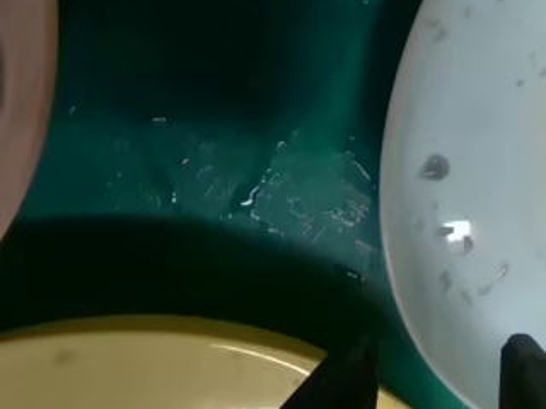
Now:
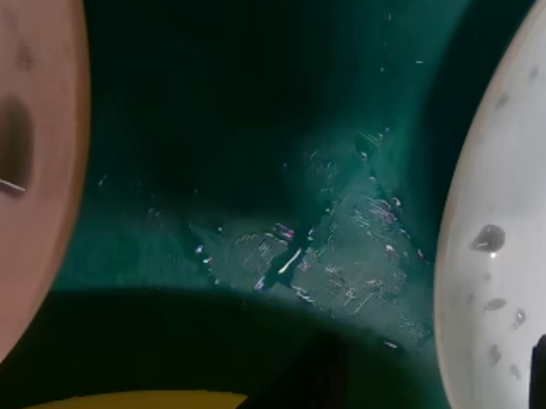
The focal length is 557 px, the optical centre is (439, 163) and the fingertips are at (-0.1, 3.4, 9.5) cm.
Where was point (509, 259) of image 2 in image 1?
[454, 188]
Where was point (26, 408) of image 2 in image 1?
out of view
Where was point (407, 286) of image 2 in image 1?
[362, 215]
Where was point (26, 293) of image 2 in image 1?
[0, 215]
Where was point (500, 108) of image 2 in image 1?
[439, 42]
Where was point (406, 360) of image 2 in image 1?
[364, 287]
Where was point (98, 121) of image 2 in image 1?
[64, 53]
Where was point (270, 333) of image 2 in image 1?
[234, 260]
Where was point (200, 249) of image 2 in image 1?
[164, 177]
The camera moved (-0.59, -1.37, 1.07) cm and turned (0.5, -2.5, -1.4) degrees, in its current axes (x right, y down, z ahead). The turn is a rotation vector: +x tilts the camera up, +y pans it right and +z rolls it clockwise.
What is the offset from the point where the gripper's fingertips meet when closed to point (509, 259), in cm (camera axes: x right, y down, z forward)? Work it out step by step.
Match in image 1: (454, 188)
Lens distortion: small
With the camera's turn undone = (454, 188) rotated by (-0.5, 2.5, 1.4) degrees = (478, 194)
Parallax in y = 194 - 259 = -65 px
Pixels from centre = 194 - 163 = 31 px
Depth = (focal length × move down - pixels from centre × move ahead) / parallax = (557 × (-1.37) - 31 × 1.07) / (-65) = (-763.09 - 33.17) / (-65) = -796.26 / (-65) = 12.3 cm
Right of the camera = (x - centre x) × depth / focal length = (509 - 439) × 12.3 / 557 = 1.5 cm
Down from the camera = (y - centre y) × depth / focal length = (259 - 163) × 12.3 / 557 = 2.1 cm
From the fingertips = (right, down, depth) - fingertips = (1.5, 2.1, 12.3) - (-0.1, 3.4, 9.5) = (1.6, -1.3, 2.8) cm
Between the fingers? no
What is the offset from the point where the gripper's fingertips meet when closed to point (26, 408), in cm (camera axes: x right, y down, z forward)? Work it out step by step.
Match in image 1: out of view, so can't triangulate
Estimated depth ≈ 10.4 cm
Right of the camera = (x - centre x) × depth / focal length = (26 - 439) × 10.4 / 557 = -7.7 cm
Down from the camera = (y - centre y) × depth / focal length = (408 - 163) × 10.4 / 557 = 4.6 cm
From the fingertips = (right, down, depth) - fingertips = (-7.7, 4.6, 10.4) - (-0.1, 3.4, 9.5) = (-7.6, 1.2, 0.9) cm
Between the fingers? no
